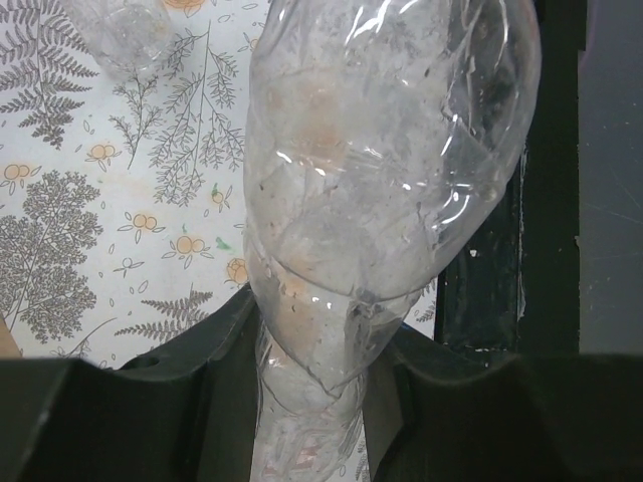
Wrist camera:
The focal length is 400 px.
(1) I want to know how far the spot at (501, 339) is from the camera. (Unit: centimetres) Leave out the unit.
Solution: 31.5
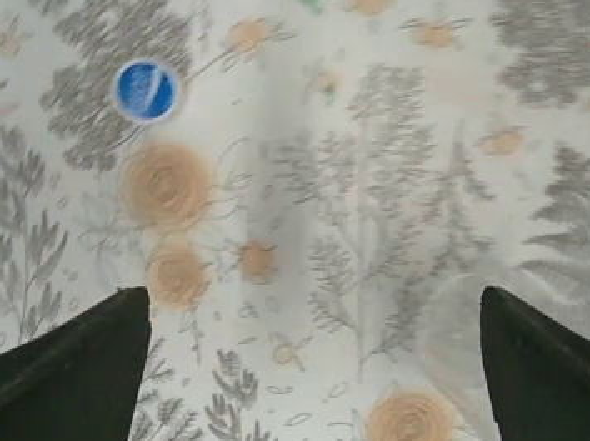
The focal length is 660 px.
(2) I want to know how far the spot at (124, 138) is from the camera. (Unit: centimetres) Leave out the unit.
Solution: 30.0
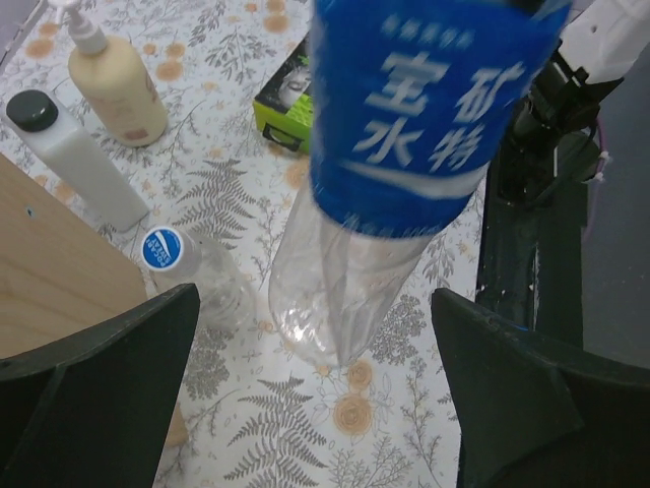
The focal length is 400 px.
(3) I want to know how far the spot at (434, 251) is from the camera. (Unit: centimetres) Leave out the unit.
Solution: 48.2
